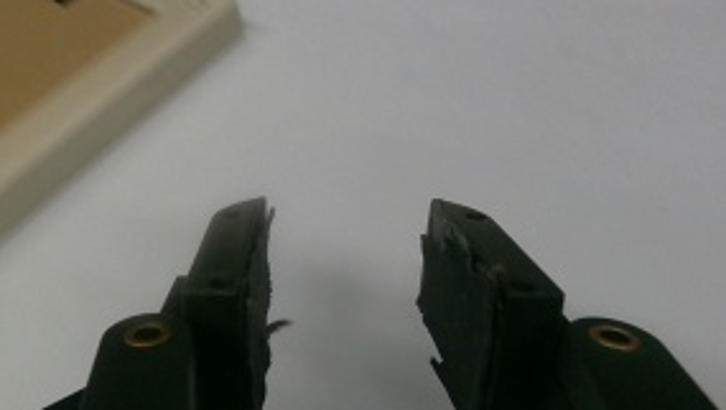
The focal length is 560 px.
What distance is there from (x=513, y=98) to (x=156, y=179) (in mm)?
139

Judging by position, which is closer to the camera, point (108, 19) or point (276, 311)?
point (276, 311)

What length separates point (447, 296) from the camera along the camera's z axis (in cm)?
9.3

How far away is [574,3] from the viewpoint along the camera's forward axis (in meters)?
0.259

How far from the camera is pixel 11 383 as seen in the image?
0.151 m

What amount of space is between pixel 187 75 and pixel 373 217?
0.106 m

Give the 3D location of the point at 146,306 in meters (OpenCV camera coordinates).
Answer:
(-0.069, 0.032, 0.167)

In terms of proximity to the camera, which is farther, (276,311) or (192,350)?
(276,311)

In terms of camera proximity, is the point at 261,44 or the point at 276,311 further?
the point at 261,44

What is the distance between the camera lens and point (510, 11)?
256mm

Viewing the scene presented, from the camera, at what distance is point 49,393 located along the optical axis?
15.0 centimetres

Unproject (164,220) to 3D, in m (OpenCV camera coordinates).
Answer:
(-0.070, 0.005, 0.187)

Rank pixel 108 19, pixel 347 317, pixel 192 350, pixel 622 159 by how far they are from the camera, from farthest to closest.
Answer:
pixel 108 19, pixel 622 159, pixel 347 317, pixel 192 350

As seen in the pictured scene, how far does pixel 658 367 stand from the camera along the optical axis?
0.223 feet

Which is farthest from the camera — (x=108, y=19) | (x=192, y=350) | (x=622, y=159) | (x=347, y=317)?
(x=108, y=19)

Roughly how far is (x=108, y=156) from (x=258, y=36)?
0.087m

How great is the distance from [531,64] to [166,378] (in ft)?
0.690

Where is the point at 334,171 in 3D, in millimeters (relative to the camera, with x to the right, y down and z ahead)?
(-11, -12, 201)

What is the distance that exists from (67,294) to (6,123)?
0.075 meters

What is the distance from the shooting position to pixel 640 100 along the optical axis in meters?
0.223

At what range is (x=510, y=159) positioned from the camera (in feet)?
0.673

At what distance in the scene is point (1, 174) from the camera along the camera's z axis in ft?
0.589

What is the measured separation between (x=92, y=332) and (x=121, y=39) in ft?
0.414
